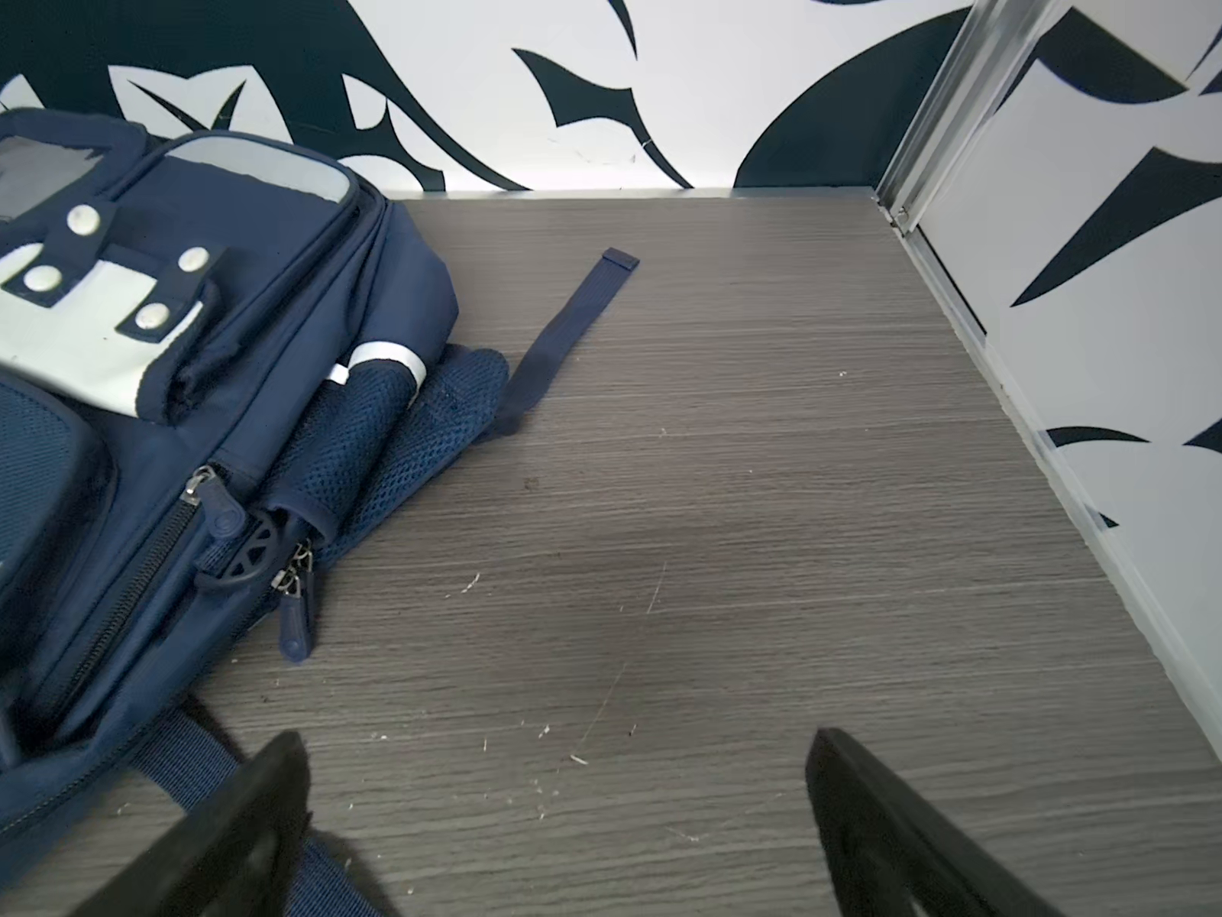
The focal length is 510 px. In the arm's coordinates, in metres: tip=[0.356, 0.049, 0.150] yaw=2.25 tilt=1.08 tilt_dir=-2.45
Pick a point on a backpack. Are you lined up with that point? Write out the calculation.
Backpack: at (171, 383)
Where the gripper would land if lowered straight down: (585, 807)
Offset right in the image ≈ -0.171 m
Offset up in the image ≈ 0.133 m
Image right, in the arm's axes = (cos(yaw), sin(yaw)) = (cos(2.25), sin(2.25)) = (-0.628, 0.778)
Image up, in the arm's axes = (-sin(yaw), cos(yaw)) = (-0.778, -0.628)
Move = offset right · image right + offset up · image up = -0.171 · (-0.628, 0.778) + 0.133 · (-0.778, -0.628) = (0.004, -0.217) m
Goal = tip + move = (0.356, 0.049) + (0.004, -0.217) = (0.360, -0.168) m
Length of the move = √(0.004² + (-0.217)²) = 0.217 m
Lined up (within 0.02 m)? 0.217 ≥ 0.02, so no
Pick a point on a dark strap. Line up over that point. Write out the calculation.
Dark strap: at (538, 367)
Where the gripper would land if lowered straight down: (585, 807)
Offset right in the image ≈ -0.029 m
Offset up in the image ≈ 0.219 m
Image right, in the arm's axes = (cos(yaw), sin(yaw)) = (cos(2.25), sin(2.25)) = (-0.628, 0.778)
Image up, in the arm's axes = (-sin(yaw), cos(yaw)) = (-0.778, -0.628)
Move = offset right · image right + offset up · image up = -0.029 · (-0.628, 0.778) + 0.219 · (-0.778, -0.628) = (-0.152, -0.160) m
Goal = tip + move = (0.356, 0.049) + (-0.152, -0.160) = (0.204, -0.111) m
Length of the move = √((-0.152)² + (-0.160)²) = 0.221 m
Lined up before the move (within 0.02 m)? 0.221 ≥ 0.02, so no
